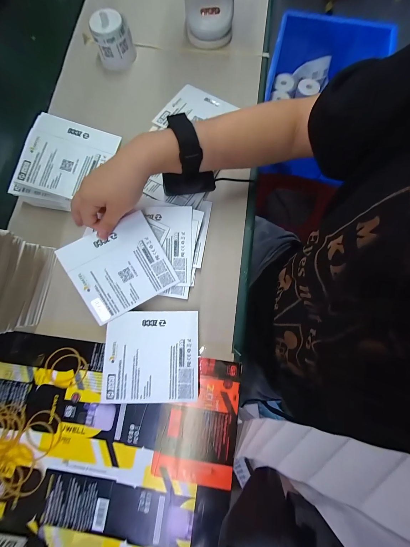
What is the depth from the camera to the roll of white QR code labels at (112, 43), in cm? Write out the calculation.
Opposite edges: (102, 8), (124, 70)
True size parallel to the image plane ≈ 11.8 cm
Size in the image = √((124 - 102)² + (70 - 8)²) = 66 px
Focal length ≈ 210 px
Depth = focal length · true size / size in the image = 210 · 11.8 / 66 = 37.5 cm
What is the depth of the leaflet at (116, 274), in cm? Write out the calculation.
Opposite edges: (76, 289), (159, 242)
True size parallel to the image plane ≈ 12.6 cm
Size in the image = √((159 - 76)² + (289 - 242)²) = 95 px
Depth = focal length · true size / size in the image = 210 · 12.6 / 95 = 27.9 cm
